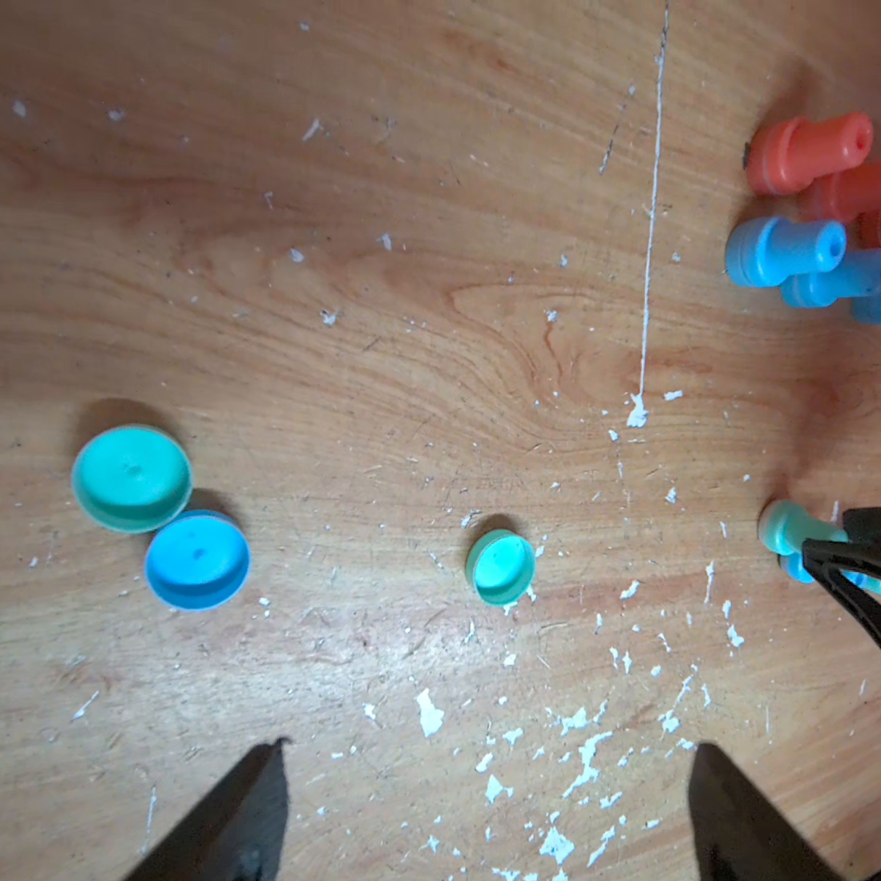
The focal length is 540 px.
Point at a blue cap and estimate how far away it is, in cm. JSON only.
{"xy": [198, 552], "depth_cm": 15.6}
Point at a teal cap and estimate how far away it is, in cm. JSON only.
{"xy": [134, 466], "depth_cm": 14.4}
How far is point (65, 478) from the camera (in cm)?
13.9
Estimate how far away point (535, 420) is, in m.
0.20
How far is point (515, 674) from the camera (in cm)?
22.5
